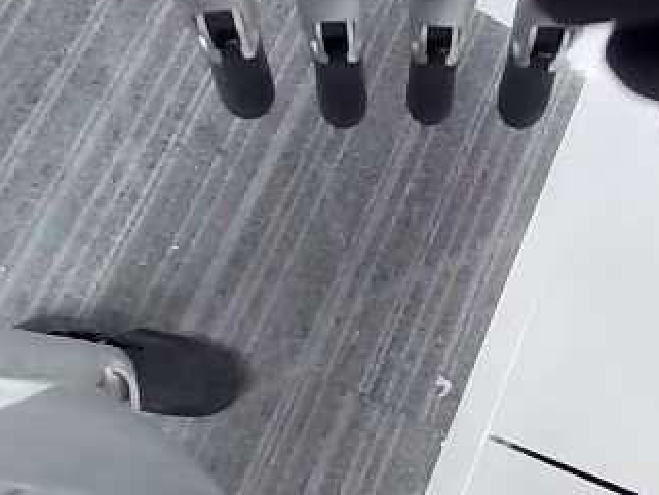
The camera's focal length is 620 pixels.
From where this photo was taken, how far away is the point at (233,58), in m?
0.153
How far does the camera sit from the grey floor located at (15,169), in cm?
60.0
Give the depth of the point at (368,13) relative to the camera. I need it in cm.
65.3
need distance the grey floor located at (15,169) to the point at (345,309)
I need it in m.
0.316
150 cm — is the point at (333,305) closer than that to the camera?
yes
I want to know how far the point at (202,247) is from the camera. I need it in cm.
61.4
